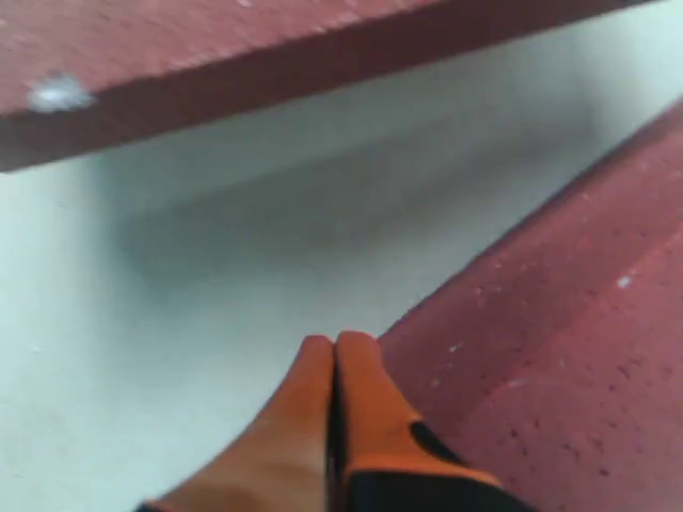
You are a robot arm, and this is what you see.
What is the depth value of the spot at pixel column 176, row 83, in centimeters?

The spot at pixel column 176, row 83 sits about 13.9 centimeters away.

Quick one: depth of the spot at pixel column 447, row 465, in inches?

The camera is 2.7 inches from the spot at pixel column 447, row 465.

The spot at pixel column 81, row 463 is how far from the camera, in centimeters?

I'd say 21.7 centimeters.

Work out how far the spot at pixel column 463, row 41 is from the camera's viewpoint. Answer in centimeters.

Close to 17.0 centimeters.

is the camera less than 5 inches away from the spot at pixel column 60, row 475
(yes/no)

No.

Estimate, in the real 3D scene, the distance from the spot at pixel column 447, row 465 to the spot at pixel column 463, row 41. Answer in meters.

~0.139 meters

